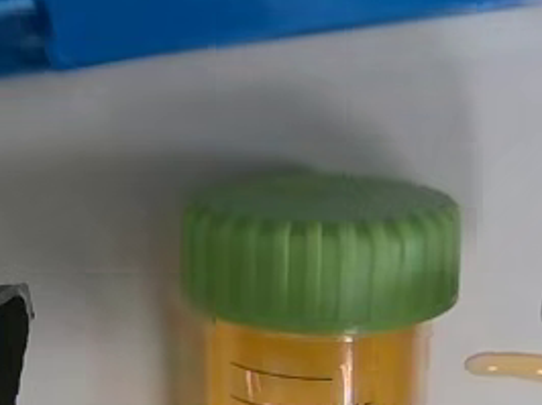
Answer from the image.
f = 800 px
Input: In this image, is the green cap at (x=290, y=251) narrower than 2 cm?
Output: Nope.
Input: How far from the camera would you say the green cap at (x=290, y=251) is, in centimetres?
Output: About 9.4 cm.
